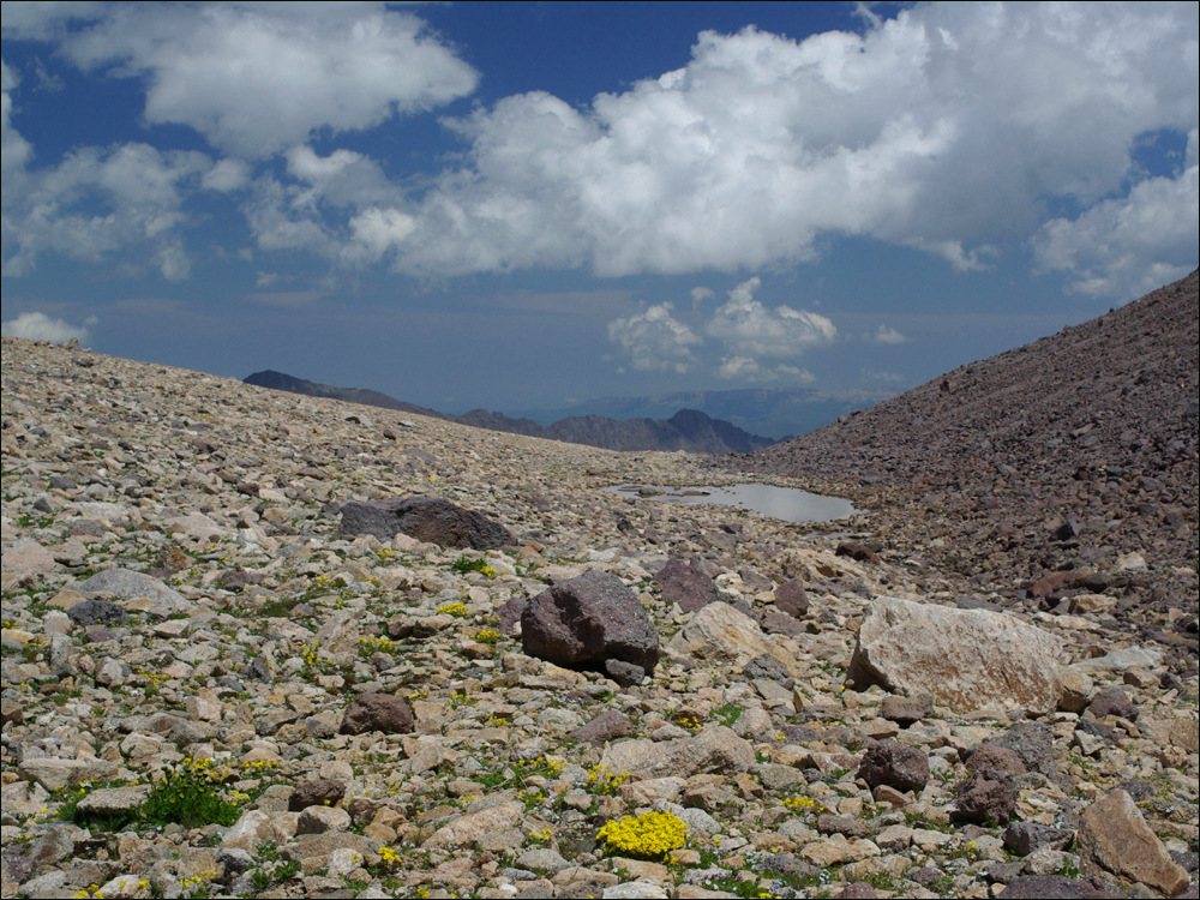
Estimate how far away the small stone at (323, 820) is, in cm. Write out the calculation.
Edges: (297, 821), (351, 818)
True span ≈ 39.8 cm
Apparent span = √((351 - 297)² + (821 - 818)²) = 54 px
Focal length ≈ 810 px
Depth = focal length × true span / apparent span = 810 × 39.8 / 54 = 597.0 cm
